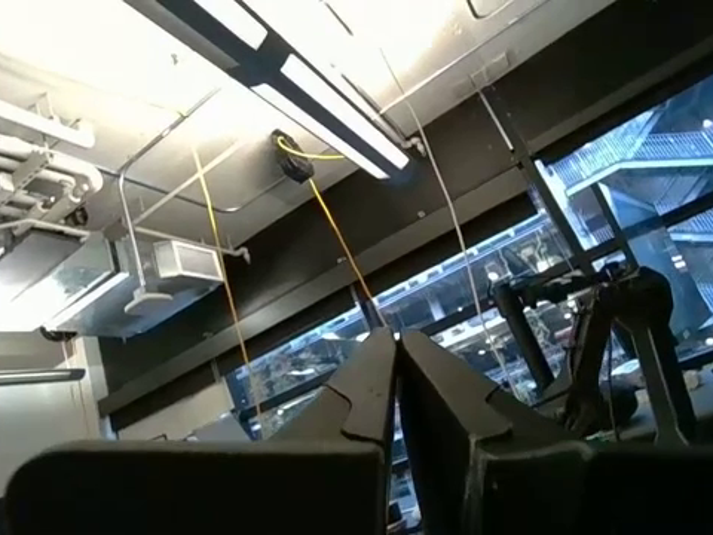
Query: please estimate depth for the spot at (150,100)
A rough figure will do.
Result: It's roughly 2.3 meters from the lens.
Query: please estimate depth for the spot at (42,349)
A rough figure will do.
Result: It's roughly 3.8 meters from the lens.
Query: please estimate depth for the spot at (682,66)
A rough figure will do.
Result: It's roughly 2.6 meters from the lens.
